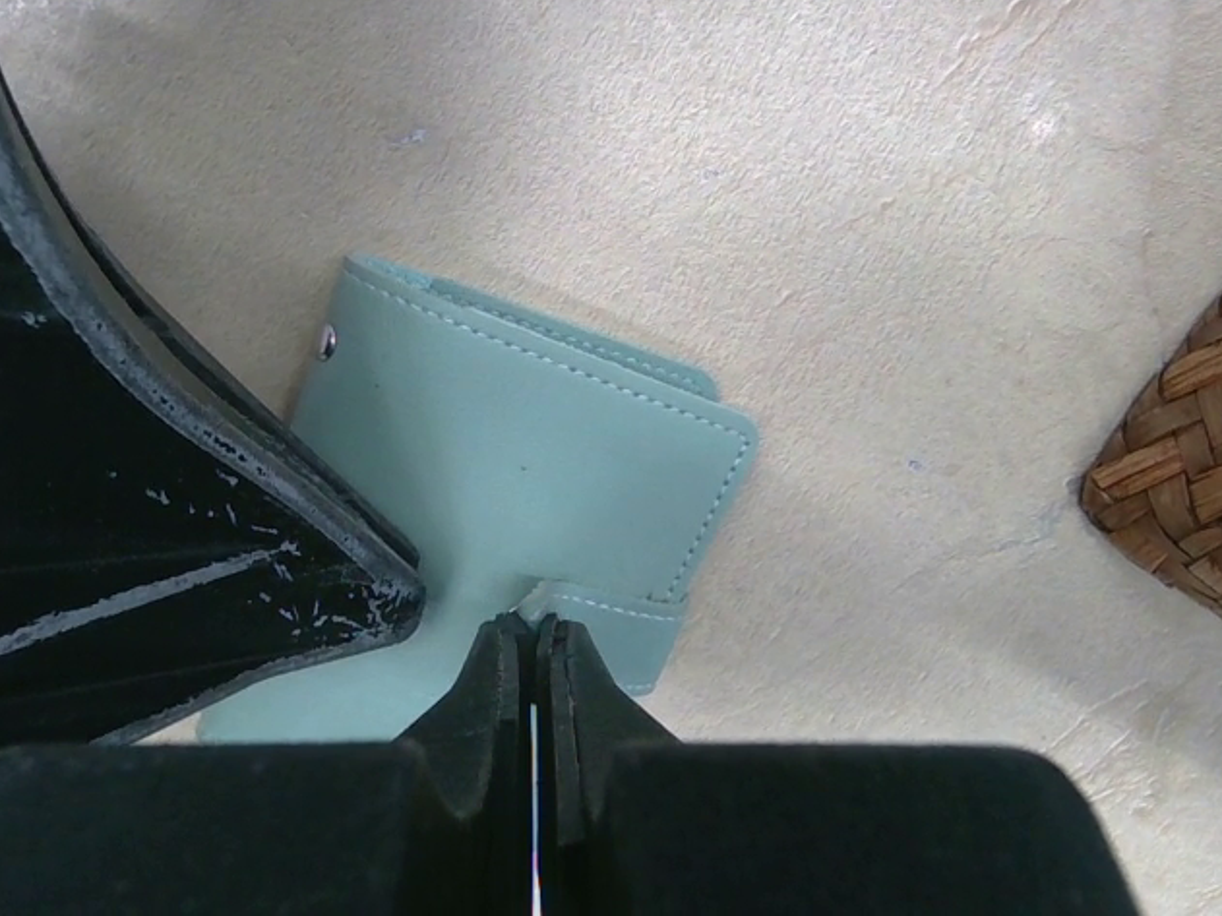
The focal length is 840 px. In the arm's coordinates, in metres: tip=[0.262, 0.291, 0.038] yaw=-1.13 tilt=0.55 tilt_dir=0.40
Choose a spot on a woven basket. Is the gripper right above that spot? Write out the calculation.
Woven basket: pixel (1221, 475)
Going straight down, the gripper lands at: (533, 605)
Offset right in the picture ~ 0.120 m
Offset up in the picture ~ 0.033 m
Picture right, in the arm's axes = (cos(yaw), sin(yaw)) = (cos(-1.13), sin(-1.13)) = (0.427, -0.904)
Picture up, in the arm's axes = (-sin(yaw), cos(yaw)) = (0.904, 0.427)
Move = offset right * picture right + offset up * picture up = 0.120 * (0.427, -0.904) + 0.033 * (0.904, 0.427) = (0.081, -0.094) m
Target = tip + move = (0.262, 0.291) + (0.081, -0.094) = (0.343, 0.197) m
Length of the move = sqrt(0.081**2 + (-0.094)**2) = 0.124 m
Lined up (within 0.02 m)? 0.124 >= 0.02, so no
